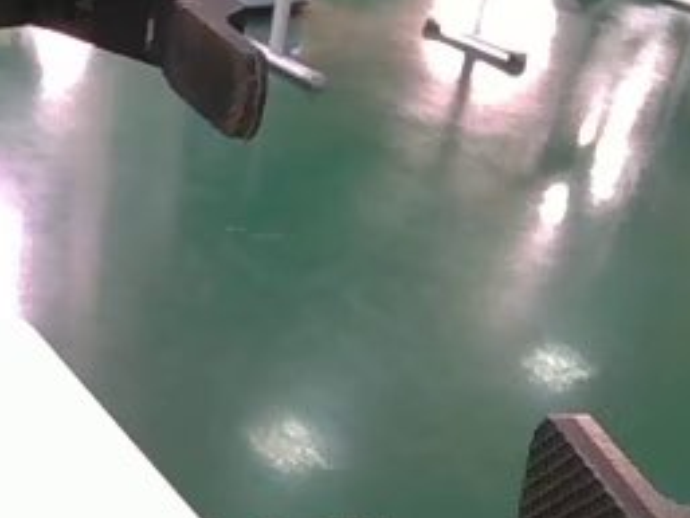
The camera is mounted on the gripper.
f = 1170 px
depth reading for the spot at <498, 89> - 14 feet
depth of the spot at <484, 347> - 9 feet
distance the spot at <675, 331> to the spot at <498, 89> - 5 feet
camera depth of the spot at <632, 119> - 14 feet
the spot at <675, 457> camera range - 8 feet
